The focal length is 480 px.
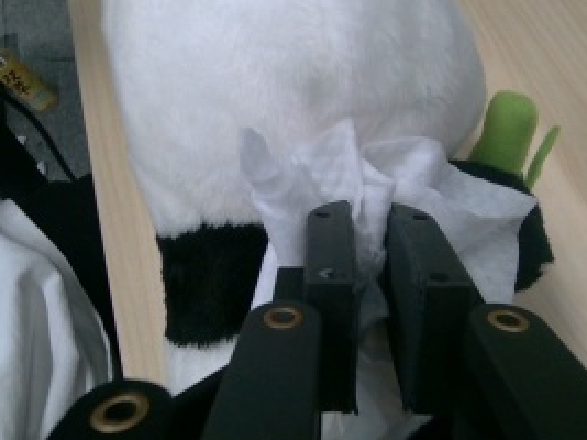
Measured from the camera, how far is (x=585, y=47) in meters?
0.273

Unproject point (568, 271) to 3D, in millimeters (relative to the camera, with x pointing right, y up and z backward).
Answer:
(136, -26, -230)

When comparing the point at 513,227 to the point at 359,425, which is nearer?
the point at 359,425

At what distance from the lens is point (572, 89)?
26.5 centimetres

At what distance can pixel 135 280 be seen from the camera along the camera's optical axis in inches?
10.86

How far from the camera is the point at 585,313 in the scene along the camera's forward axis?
22.1 centimetres

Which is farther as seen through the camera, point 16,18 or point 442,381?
point 16,18

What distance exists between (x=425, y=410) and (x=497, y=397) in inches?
0.87

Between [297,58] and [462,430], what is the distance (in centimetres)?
10.4

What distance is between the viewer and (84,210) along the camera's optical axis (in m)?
0.405

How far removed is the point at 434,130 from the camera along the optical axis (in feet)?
0.484

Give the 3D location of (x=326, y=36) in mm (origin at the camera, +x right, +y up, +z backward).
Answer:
(10, 53, -135)

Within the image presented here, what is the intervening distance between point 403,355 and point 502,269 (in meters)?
0.050

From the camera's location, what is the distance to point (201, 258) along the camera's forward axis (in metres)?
0.140

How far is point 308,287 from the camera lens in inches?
2.96

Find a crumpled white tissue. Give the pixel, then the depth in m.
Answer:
(381, 192), 0.110 m

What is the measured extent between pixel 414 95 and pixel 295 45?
0.037 meters

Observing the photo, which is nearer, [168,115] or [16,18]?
[168,115]
